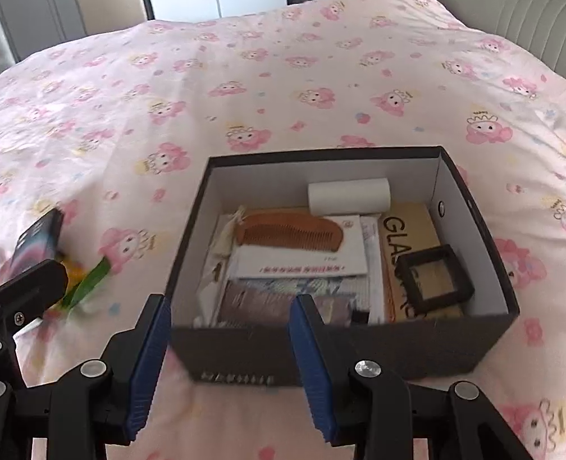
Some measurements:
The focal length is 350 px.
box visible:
Yes.
